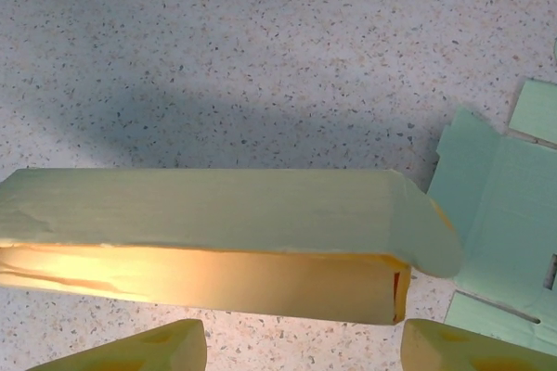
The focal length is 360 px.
Prompt: If the image centre were the origin and the x-axis pointed right, would the flat pale green cardboard blank at (x=519, y=227)'s x value be positive or negative?
Response: positive

Prompt: Seen from the wrist camera, if the arm fetches the flat pale green cardboard blank at (x=519, y=227) and brings it back to the gripper's starting point, is the trip out a move to the left?
Response: no

